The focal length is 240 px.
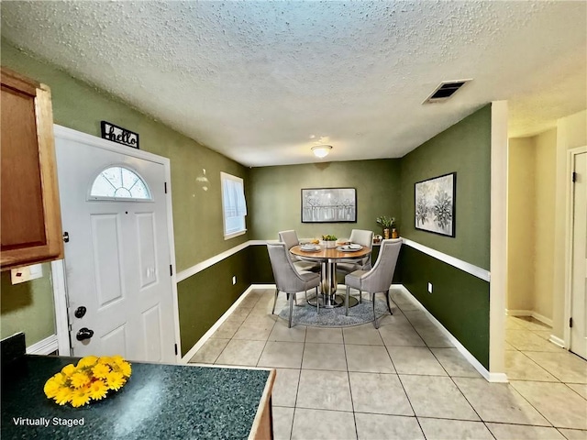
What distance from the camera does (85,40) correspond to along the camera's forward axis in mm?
1087

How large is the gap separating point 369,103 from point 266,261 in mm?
3341

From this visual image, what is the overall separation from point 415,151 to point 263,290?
3.40m

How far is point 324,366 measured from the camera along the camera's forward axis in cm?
226

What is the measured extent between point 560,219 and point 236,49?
3330mm

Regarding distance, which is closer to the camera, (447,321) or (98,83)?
(98,83)

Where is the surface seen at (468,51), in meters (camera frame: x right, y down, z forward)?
(0.89, -0.86, 1.23)

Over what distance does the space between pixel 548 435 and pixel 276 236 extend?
3.77 meters

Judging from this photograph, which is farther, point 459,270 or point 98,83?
point 459,270

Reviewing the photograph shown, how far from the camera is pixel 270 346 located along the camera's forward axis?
263 centimetres

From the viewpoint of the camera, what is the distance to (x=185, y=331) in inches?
94.7

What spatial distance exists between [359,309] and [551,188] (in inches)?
105

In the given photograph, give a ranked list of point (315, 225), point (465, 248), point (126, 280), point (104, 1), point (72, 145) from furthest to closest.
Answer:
1. point (315, 225)
2. point (465, 248)
3. point (126, 280)
4. point (72, 145)
5. point (104, 1)

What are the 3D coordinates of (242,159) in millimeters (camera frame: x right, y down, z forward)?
(-823, -971, 3906)

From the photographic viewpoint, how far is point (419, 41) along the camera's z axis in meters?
1.15

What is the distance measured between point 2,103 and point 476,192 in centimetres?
287

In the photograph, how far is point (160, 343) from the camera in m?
2.03

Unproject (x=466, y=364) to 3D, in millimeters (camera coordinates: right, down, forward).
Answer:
(1586, 1325, 2217)

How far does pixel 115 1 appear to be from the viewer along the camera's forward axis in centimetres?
88

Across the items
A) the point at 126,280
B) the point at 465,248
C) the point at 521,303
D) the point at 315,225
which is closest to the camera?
the point at 126,280

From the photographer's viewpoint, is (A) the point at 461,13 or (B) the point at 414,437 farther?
(B) the point at 414,437

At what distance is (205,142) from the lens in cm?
281

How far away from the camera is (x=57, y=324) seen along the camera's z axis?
126 centimetres
